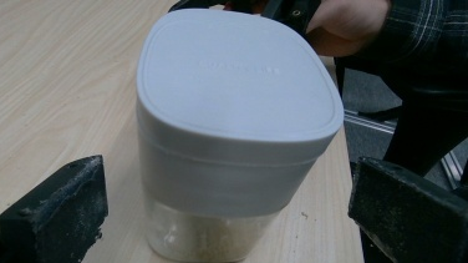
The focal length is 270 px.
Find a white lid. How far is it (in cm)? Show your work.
Position in the image: (210, 67)
Opposite edges: (137, 76), (340, 100)
Span in pixels = sqrt((340 - 137)**2 + (100 - 76)**2) = 204 px
Real span ~ 7.2 cm
Distance from the camera = focal length * real span / span in pixels = 270 * 7.2 / 204 = 9.5 cm
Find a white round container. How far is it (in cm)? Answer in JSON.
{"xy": [239, 110], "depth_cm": 8.6}
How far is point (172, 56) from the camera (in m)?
0.101
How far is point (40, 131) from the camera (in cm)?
21.8
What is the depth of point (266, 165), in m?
0.088
